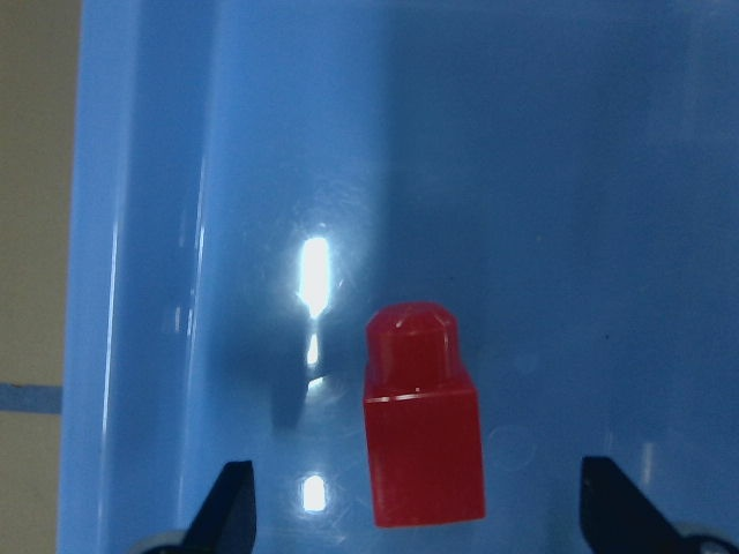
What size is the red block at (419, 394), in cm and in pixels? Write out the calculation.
Real size ≈ 6.1 cm
Edge pixels: (413, 302), (429, 523)
Apparent size = √((429 - 413)² + (523 - 302)²) = 222 px
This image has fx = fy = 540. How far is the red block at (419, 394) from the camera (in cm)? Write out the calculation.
Depth = focal length · real size / apparent size = 540 · 6.1 / 222 = 14.8 cm
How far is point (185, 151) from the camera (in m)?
0.15
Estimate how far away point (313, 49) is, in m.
0.16
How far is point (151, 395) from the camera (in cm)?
15.8
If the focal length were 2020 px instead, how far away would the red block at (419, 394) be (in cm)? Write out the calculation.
Depth = focal length · real size / apparent size = 2020 · 6.1 / 222 = 55.5 cm
